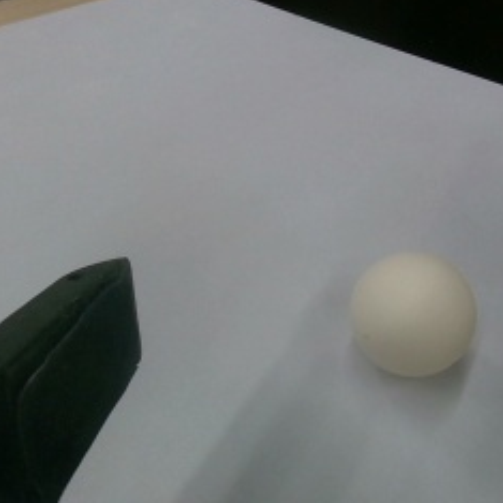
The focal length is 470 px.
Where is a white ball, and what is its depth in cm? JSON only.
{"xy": [412, 302], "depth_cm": 13.6}
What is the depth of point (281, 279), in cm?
18.3
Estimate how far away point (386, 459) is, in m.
0.139
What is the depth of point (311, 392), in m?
0.152
